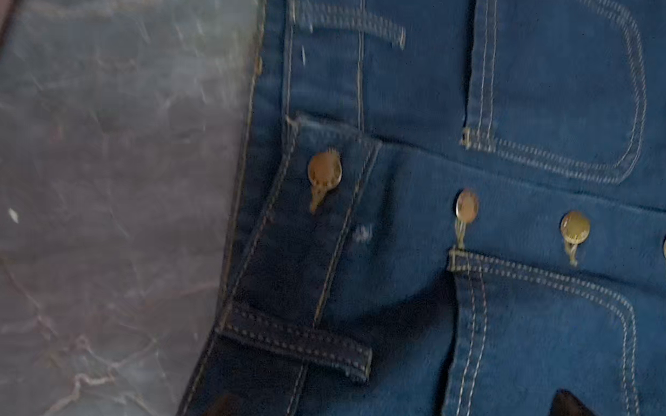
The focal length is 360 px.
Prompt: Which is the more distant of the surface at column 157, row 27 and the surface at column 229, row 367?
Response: surface at column 157, row 27

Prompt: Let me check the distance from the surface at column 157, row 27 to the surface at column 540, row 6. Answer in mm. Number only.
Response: 225

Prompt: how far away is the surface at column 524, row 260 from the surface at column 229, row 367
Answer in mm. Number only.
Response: 155

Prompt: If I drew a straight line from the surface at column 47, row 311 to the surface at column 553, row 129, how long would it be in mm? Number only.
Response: 268

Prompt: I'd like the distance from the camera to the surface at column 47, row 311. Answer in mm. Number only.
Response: 180

